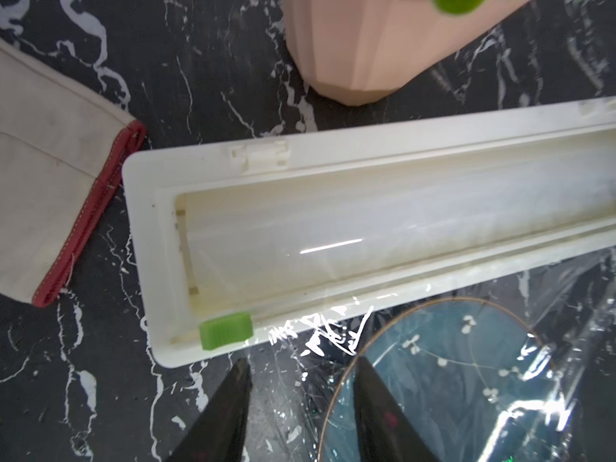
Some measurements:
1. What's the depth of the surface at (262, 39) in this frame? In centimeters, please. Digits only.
19.6
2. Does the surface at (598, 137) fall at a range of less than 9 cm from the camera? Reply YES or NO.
NO
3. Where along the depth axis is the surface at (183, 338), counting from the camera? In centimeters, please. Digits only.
11.2
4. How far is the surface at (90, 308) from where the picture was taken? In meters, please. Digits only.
0.173
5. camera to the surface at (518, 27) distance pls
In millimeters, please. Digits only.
242
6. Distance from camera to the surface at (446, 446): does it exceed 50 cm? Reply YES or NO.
NO
